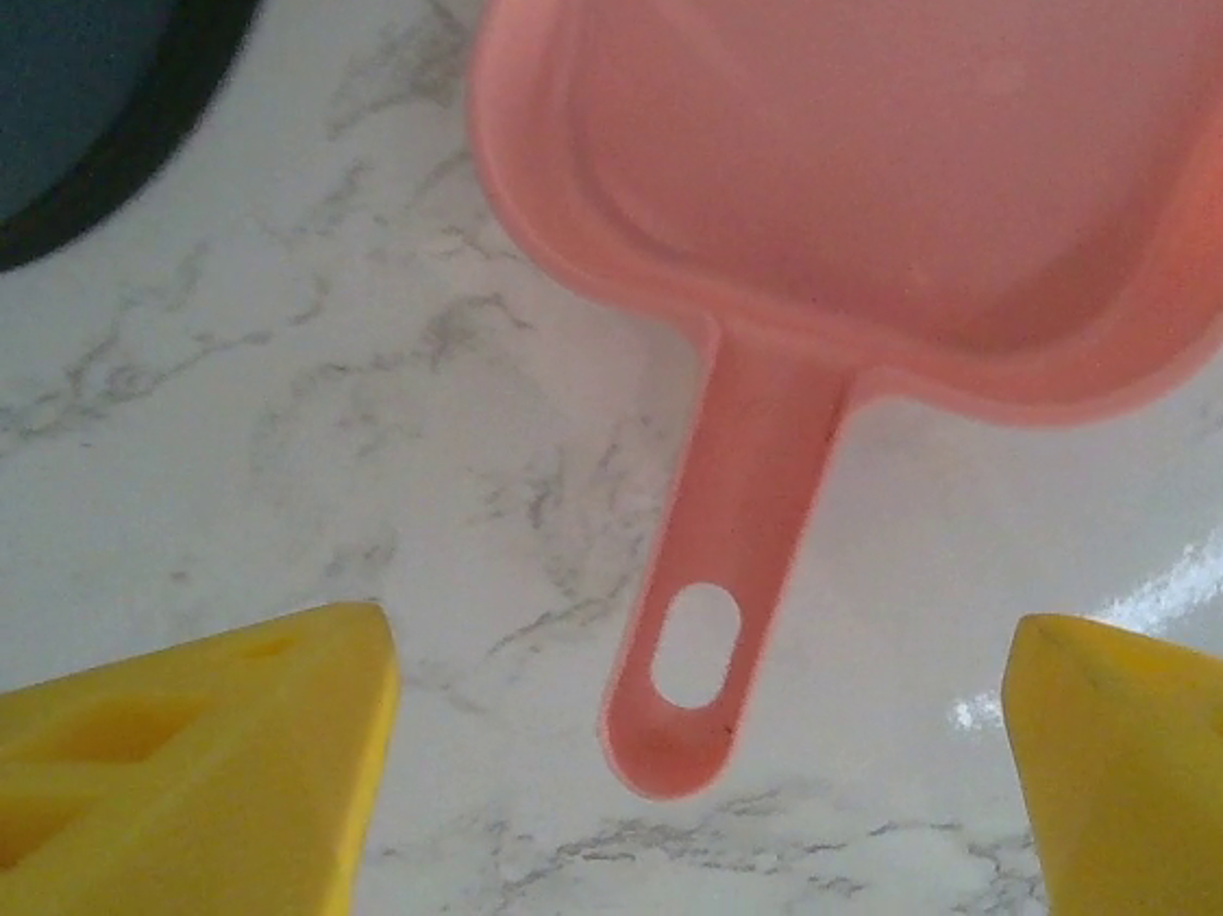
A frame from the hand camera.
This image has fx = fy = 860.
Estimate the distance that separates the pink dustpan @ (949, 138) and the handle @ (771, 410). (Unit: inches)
2.6 in.
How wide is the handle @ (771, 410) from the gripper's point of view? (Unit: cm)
2.2 cm.
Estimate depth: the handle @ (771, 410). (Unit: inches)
5.8 in.
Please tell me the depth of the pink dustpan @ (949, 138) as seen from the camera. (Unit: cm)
16.5 cm.
